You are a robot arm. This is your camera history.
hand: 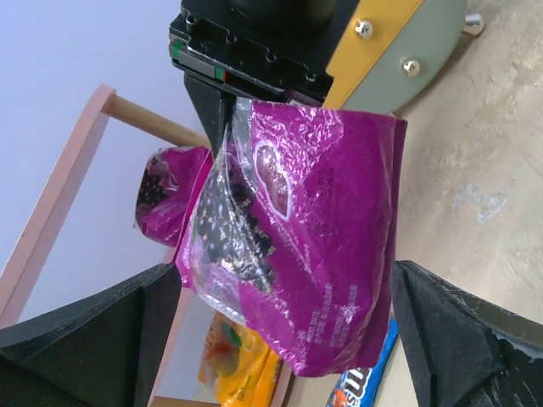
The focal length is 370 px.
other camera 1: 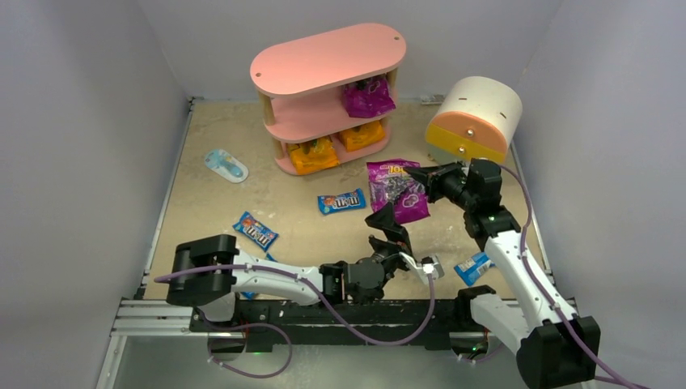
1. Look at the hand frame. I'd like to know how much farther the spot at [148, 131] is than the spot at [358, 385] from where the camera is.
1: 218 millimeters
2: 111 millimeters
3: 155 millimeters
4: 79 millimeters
3
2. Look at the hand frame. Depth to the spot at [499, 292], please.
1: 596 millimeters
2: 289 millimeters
2
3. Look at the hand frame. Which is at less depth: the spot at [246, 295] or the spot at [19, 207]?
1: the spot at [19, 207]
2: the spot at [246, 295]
2
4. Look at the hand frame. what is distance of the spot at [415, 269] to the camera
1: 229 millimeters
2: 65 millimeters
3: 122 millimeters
3
